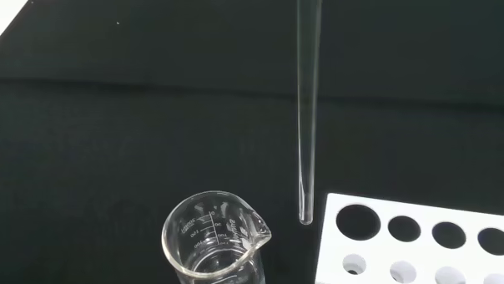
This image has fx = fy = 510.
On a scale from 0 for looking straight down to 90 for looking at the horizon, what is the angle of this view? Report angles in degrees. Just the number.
41
